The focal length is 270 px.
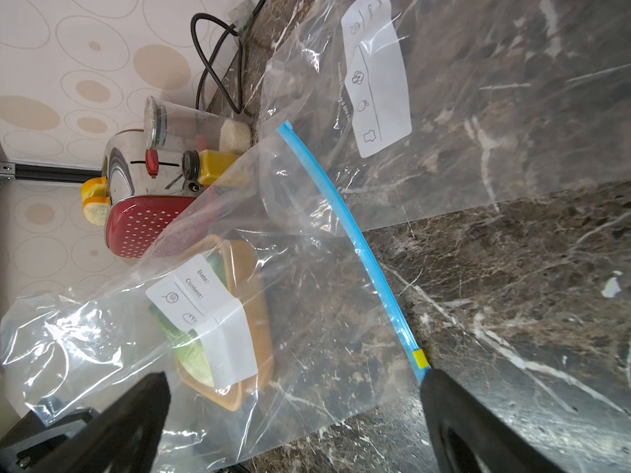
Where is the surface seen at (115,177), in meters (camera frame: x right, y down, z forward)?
(-0.354, -0.097, 0.438)

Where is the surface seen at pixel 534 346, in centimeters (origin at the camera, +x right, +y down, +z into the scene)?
(14.6, 6.9, 19.0)

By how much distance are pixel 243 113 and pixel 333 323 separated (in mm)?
369

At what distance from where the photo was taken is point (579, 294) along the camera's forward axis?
0.572 ft

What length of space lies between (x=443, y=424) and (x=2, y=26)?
70.0cm

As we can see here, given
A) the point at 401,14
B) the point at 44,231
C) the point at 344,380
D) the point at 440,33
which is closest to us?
the point at 440,33

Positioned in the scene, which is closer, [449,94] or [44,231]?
[449,94]

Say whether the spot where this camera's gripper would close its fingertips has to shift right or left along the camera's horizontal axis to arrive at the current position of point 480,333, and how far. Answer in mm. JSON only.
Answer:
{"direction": "right", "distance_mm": 131}

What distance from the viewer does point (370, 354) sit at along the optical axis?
0.29m

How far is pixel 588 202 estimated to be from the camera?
0.559 feet

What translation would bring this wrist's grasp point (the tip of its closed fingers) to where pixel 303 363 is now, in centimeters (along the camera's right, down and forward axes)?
(-1.2, 11.4, 27.2)

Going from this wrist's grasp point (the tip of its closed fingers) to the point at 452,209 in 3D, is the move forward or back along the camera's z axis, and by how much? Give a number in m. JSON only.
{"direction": "forward", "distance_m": 0.128}

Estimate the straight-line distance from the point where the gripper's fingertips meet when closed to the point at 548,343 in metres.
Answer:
0.18

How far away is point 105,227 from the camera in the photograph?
0.48 m

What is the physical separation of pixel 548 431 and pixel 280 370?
312 millimetres

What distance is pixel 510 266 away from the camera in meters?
0.20

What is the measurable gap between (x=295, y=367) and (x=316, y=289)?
0.12 m

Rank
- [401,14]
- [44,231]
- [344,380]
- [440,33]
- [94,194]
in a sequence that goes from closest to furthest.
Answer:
[440,33]
[401,14]
[344,380]
[94,194]
[44,231]

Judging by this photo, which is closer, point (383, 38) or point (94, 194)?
point (383, 38)

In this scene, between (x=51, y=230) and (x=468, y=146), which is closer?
(x=468, y=146)

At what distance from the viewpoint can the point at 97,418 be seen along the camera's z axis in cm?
6.6

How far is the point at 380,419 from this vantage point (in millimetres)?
280

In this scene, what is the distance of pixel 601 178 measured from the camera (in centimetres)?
16.6

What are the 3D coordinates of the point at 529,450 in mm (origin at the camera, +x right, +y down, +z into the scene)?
(49, 46, 66)

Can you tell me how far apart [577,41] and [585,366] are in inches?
7.14

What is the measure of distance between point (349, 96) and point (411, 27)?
71 mm

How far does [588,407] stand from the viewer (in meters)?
0.17
